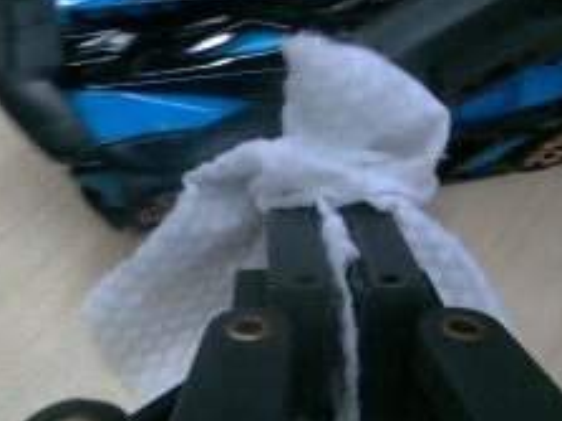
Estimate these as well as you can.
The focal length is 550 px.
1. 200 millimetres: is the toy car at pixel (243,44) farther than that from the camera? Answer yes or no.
no
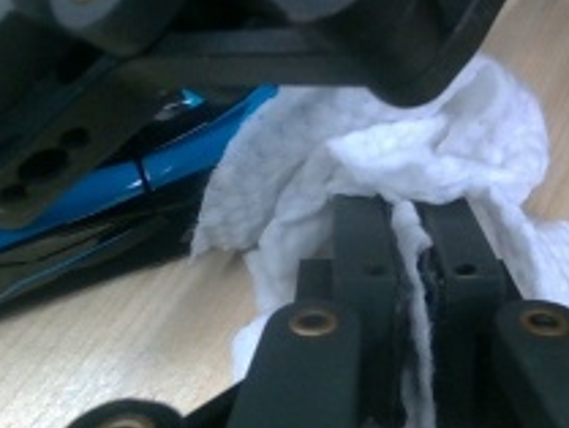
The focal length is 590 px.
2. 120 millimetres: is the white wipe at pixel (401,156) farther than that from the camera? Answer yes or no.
no
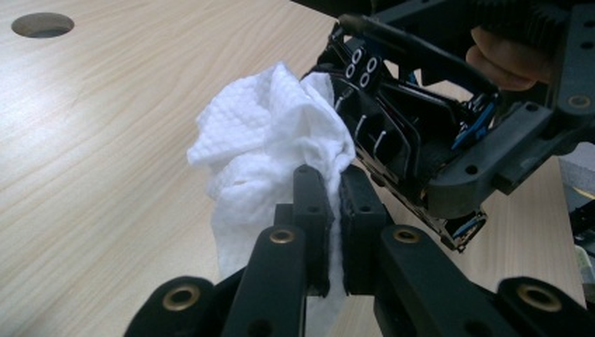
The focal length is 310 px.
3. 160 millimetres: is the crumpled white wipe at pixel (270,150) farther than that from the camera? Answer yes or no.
no
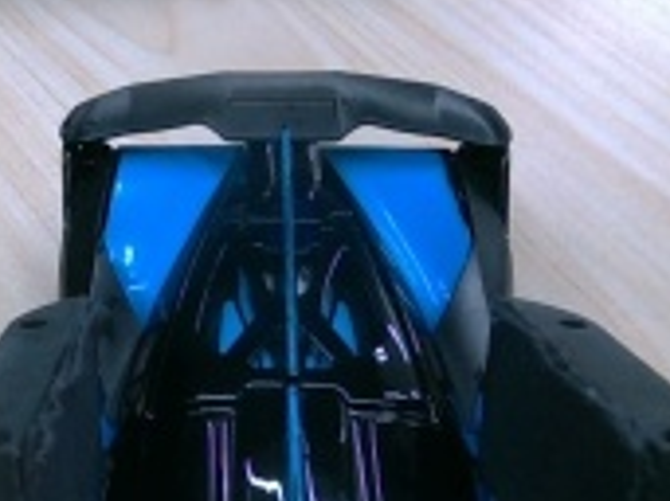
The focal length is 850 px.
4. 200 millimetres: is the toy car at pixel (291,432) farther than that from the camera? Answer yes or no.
no
